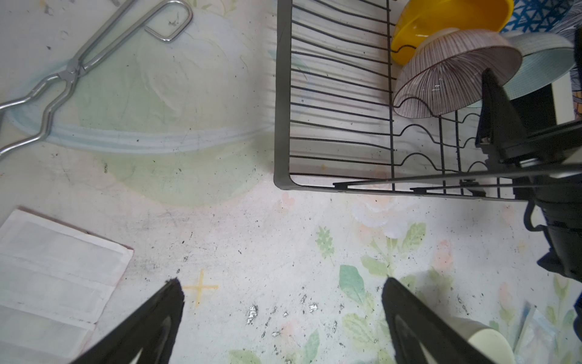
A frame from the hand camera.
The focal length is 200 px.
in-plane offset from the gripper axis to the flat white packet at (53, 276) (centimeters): left 18 and down 5
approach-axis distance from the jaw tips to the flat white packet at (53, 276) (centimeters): 5
